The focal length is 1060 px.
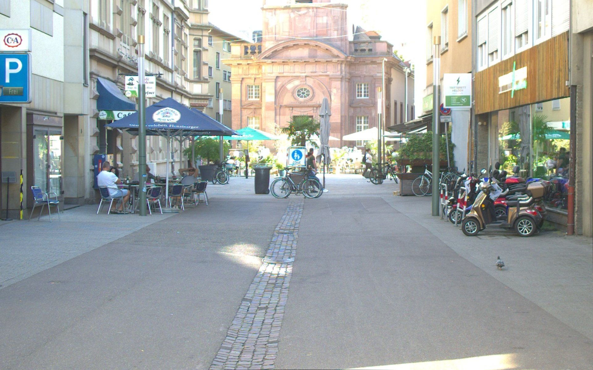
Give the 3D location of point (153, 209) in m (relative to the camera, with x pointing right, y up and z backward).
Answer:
(-3.52, -0.71, -26.48)

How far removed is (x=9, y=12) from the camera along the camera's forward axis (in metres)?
22.1

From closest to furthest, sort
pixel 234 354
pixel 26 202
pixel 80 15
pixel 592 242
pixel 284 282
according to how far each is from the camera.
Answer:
pixel 234 354
pixel 284 282
pixel 592 242
pixel 26 202
pixel 80 15

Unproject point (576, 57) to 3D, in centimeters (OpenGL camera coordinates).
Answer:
(524, 229, -1968)

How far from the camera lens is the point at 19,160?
2394cm

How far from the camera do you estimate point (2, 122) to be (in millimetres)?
23906

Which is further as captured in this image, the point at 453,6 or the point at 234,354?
the point at 453,6

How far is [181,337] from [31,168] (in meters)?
15.7

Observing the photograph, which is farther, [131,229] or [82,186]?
[82,186]

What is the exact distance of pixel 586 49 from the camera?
19255 millimetres

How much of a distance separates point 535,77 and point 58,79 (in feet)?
38.1

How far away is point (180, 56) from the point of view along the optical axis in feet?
163

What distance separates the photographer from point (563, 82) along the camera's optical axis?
20.7 m

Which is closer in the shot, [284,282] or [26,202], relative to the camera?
[284,282]

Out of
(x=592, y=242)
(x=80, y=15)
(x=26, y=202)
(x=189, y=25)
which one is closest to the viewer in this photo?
(x=592, y=242)

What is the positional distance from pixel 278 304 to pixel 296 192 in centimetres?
2544

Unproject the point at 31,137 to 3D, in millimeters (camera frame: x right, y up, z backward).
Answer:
(-5951, 985, -23948)

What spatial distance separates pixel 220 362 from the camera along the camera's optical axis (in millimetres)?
8104

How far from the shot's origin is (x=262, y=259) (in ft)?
54.8

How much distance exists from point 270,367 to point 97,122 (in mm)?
23958

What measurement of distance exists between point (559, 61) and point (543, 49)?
1.62m

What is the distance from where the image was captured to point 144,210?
27.4 m

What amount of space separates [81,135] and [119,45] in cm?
556
